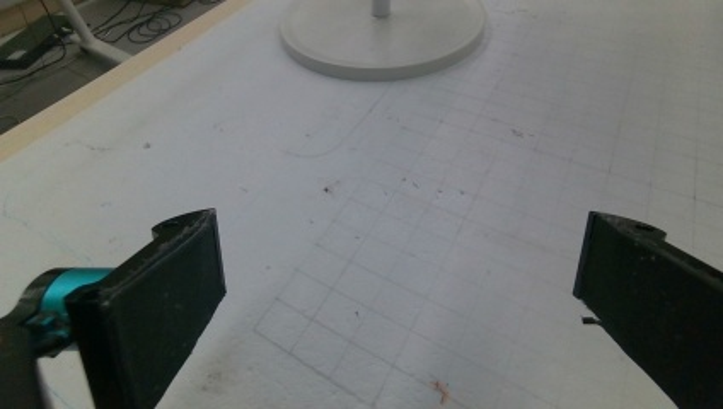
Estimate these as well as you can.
The depth of the point at x=520, y=75 is 12.5 inches.
The depth of the point at x=442, y=67 is 12.9 inches.
The depth of the point at x=326, y=287 is 8.0 inches.
The depth of the point at x=208, y=389 is 6.8 inches.
The depth of the point at x=31, y=82 is 60.9 inches.
The depth of the point at x=84, y=126 is 12.2 inches.
